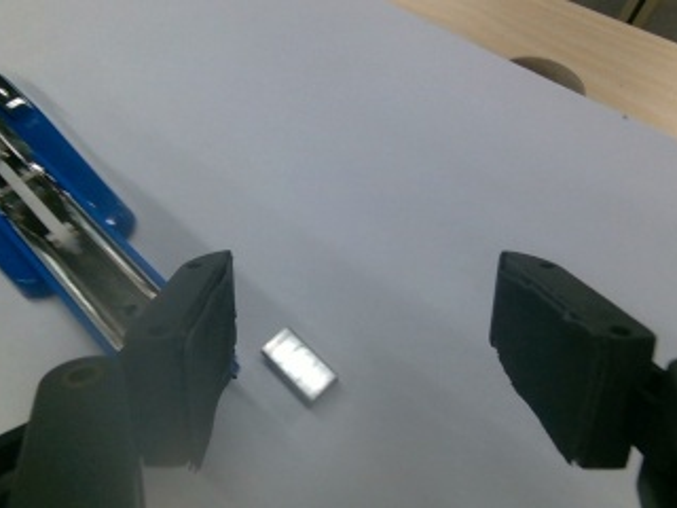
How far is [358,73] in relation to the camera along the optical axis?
0.23 m

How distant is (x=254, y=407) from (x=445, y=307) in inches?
2.91

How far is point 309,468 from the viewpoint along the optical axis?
0.458 ft

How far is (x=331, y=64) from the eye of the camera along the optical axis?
232 millimetres

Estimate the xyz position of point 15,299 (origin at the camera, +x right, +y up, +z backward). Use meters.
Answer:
(-0.121, -0.017, -0.168)

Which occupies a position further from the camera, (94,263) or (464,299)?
(464,299)

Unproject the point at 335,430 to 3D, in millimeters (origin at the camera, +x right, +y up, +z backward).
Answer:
(-1, -56, -145)

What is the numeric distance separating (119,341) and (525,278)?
9.5 centimetres

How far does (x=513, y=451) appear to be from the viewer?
142mm

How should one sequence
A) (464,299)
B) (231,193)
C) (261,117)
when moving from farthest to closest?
(261,117)
(231,193)
(464,299)

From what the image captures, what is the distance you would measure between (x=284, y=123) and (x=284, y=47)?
0.182 ft

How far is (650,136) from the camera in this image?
0.21 meters

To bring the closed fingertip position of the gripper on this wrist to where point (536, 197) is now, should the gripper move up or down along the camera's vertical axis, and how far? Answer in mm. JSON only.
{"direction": "up", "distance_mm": 29}

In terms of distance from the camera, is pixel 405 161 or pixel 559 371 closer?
pixel 559 371

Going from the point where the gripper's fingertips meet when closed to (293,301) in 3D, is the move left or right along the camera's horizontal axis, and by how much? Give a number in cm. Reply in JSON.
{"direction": "left", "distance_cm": 2.2}

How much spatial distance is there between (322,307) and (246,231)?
0.148 feet

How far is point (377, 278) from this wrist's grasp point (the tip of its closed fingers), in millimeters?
60

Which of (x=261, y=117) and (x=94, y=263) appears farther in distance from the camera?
(x=261, y=117)

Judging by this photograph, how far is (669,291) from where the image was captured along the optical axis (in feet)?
0.55

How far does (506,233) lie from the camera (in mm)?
181

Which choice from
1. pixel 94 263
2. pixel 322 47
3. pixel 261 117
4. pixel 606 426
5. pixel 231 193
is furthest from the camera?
pixel 322 47

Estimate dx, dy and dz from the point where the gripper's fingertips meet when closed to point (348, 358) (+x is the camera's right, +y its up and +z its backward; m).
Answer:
(-0.002, -0.029, -0.044)

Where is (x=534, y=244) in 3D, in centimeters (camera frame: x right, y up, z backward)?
(7.5, 0.4, -17.9)

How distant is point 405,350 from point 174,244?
0.10 meters

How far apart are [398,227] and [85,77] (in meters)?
0.18

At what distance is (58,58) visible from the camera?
0.24 meters

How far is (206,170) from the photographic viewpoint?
199mm
